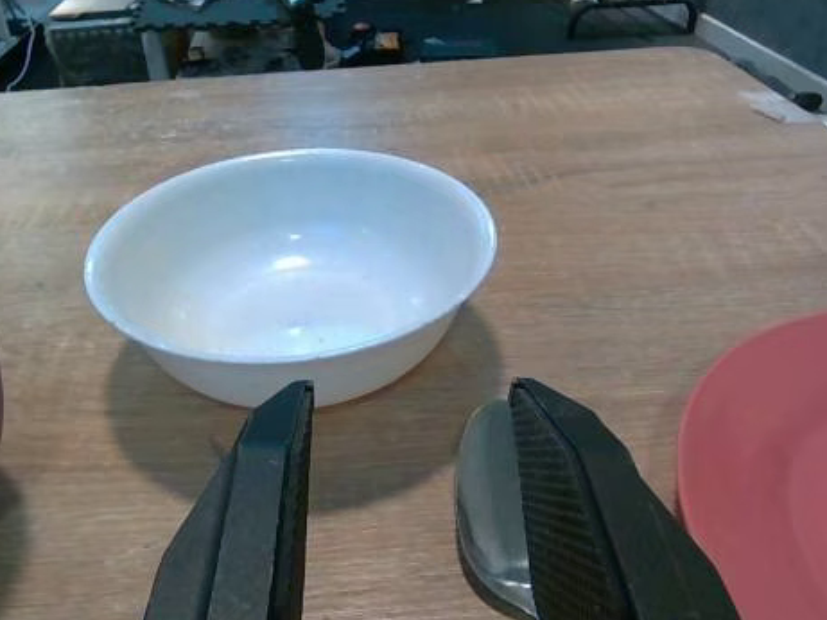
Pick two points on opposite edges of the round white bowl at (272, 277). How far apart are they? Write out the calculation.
True size: about 14.0 cm
Endpoints: (83, 277), (487, 277)
Size in the image = 487 - 83 = 404 px
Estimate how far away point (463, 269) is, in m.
0.276
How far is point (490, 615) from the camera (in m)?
0.201
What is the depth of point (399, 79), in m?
0.559
